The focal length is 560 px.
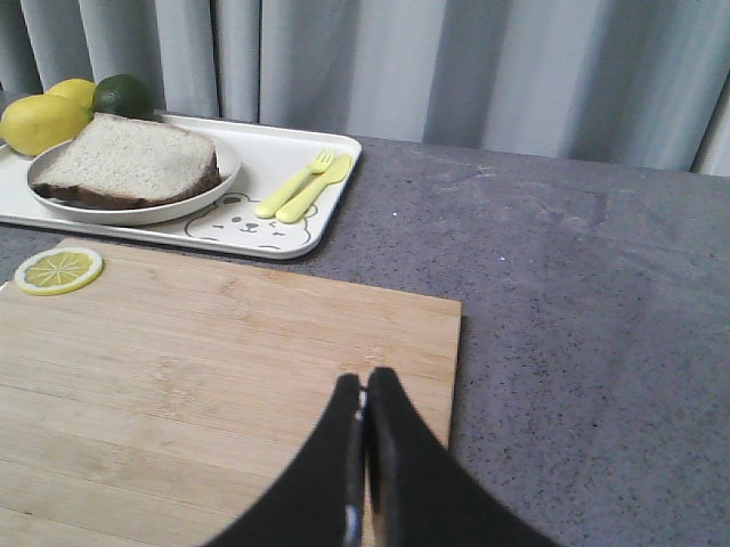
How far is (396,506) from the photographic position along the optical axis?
0.069 meters

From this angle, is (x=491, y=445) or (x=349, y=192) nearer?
(x=491, y=445)

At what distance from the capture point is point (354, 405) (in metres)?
0.096

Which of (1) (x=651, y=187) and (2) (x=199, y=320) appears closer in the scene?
(2) (x=199, y=320)

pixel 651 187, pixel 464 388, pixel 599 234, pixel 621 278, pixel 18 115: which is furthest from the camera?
pixel 651 187

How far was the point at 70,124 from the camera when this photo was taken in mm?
609

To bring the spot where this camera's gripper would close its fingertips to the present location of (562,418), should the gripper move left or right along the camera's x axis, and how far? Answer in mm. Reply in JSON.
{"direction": "right", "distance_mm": 122}

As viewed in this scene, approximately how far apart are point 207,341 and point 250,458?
99mm

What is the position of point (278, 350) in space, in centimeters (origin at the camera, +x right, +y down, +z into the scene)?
(-5.4, 5.8, 36.5)

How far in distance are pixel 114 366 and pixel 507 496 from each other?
0.796 ft

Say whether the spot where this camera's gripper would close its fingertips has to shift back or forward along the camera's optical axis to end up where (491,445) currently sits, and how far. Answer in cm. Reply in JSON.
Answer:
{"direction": "forward", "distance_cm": 21.3}

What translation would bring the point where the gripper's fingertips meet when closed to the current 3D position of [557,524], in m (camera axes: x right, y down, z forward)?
(0.098, 0.104, 0.175)

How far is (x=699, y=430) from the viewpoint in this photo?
34.7cm

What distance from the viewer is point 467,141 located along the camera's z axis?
73.6cm

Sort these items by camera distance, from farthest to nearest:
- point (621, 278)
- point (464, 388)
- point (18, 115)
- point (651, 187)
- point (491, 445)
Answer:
point (651, 187), point (18, 115), point (621, 278), point (464, 388), point (491, 445)

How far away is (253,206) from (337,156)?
14.2cm

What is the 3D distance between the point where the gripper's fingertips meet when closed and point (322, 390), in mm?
228

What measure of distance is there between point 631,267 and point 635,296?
4.5 cm

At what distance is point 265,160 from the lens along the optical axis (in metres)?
0.641

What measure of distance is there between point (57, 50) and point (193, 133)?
1.292 feet

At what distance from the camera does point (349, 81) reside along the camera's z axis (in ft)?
2.398

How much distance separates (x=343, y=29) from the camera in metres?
0.700

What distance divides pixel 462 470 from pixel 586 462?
0.940ft

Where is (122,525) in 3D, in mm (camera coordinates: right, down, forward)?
(-112, 124, 265)

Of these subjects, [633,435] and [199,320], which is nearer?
[633,435]

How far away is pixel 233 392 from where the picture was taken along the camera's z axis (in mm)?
334

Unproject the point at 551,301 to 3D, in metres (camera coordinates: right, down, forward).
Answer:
(0.152, 0.033, 0.450)
